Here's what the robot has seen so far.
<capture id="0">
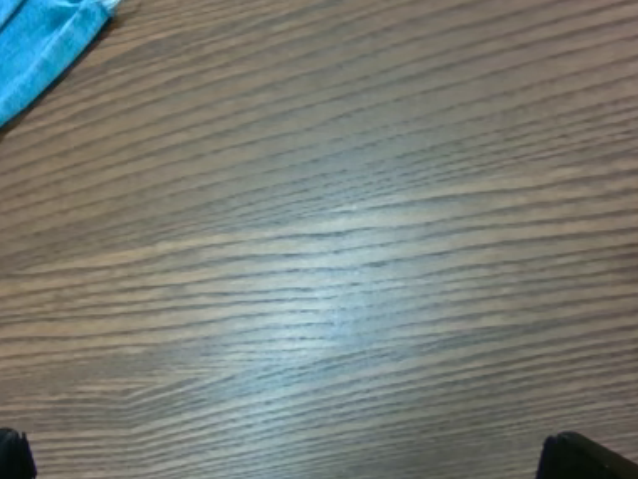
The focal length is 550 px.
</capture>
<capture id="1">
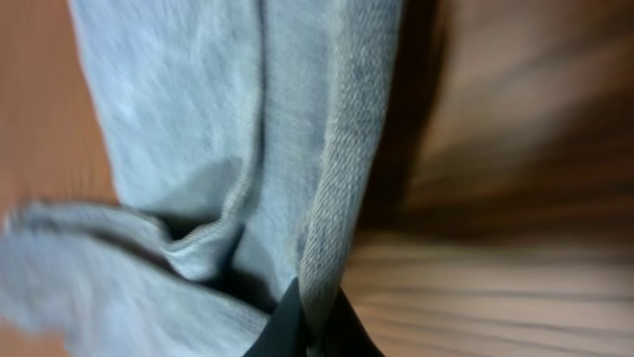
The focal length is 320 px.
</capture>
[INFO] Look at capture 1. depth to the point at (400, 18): 6.9 cm.
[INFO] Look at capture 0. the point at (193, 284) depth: 27.9 cm.
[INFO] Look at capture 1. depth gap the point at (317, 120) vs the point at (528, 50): 2.5 cm.
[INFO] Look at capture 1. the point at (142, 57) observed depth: 12.6 cm.
